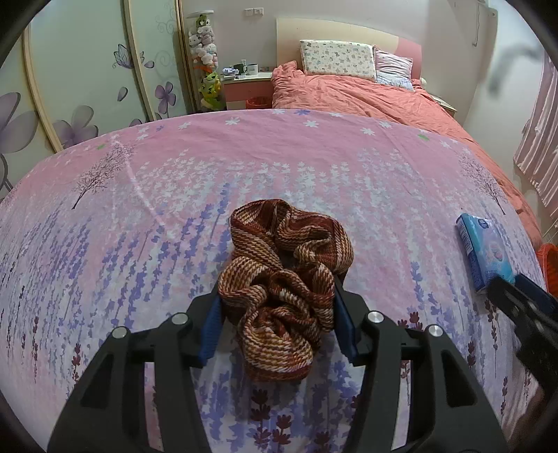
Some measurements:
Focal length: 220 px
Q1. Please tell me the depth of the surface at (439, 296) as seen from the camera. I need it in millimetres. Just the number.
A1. 114

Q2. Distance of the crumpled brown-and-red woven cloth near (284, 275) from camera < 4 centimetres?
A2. No

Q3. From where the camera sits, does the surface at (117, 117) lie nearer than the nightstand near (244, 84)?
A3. Yes

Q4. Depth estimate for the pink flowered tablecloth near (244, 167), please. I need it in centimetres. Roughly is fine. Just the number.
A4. 20

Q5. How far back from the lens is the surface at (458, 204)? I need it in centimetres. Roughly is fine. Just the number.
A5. 17

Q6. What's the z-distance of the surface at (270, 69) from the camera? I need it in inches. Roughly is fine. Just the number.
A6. 63

